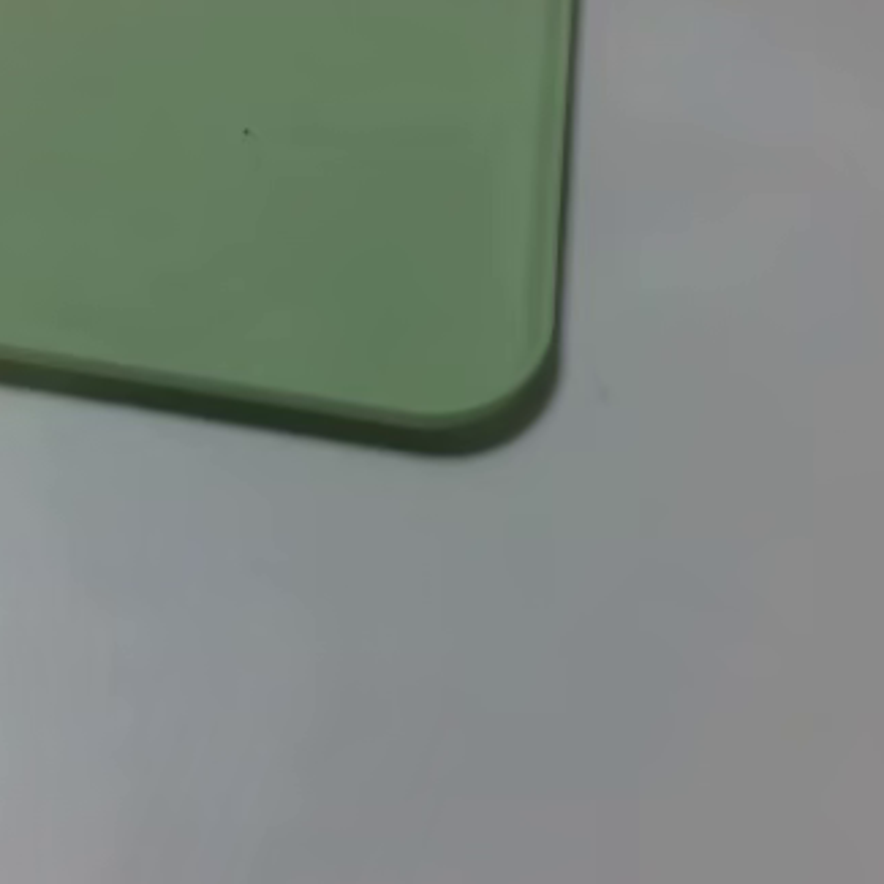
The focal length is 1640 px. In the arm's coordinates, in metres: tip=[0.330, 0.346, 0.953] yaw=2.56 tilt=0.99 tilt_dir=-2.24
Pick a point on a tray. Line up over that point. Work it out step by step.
Tray: pixel (77, 25)
Spot straight below the gripper: below the image
Gap right in the image ~ -0.035 m
Gap up in the image ~ 0.284 m
Image right, in the arm's axes = (cos(yaw), sin(yaw)) = (cos(2.56), sin(2.56)) = (-0.836, 0.549)
Image up, in the arm's axes = (-sin(yaw), cos(yaw)) = (-0.549, -0.836)
Move = gap right * image right + gap up * image up = -0.035 * (-0.836, 0.549) + 0.284 * (-0.549, -0.836) = (-0.127, -0.257) m
New position = tip + move = (0.330, 0.346) + (-0.127, -0.257) = (0.203, 0.089) m
Length of the move = sqrt((-0.127)**2 + (-0.257)**2) = 0.287 m
Lined up to begin with (within 0.02 m)? 0.287 >= 0.02, so no
